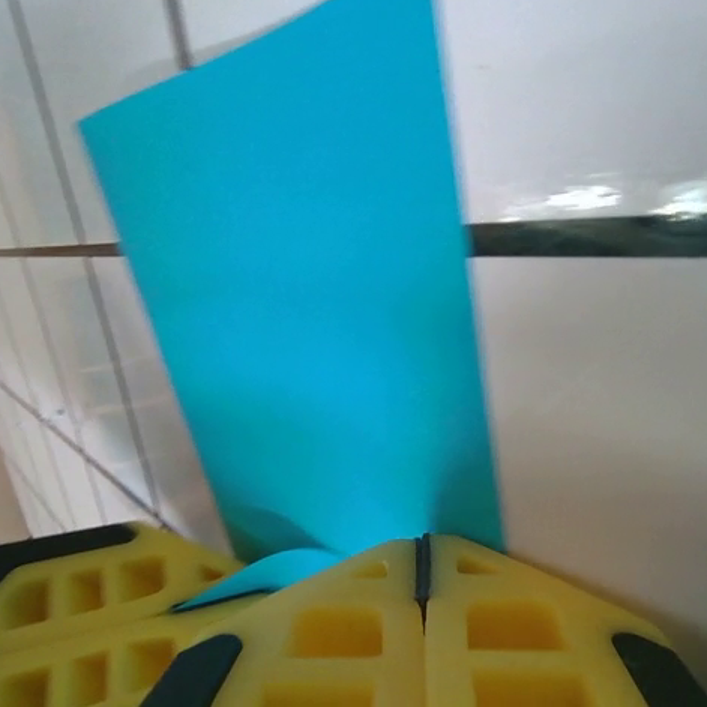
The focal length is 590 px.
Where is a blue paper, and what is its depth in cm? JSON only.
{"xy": [279, 177], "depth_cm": 9.5}
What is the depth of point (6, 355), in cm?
38.9
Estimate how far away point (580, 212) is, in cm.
6.1
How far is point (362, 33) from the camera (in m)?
0.075
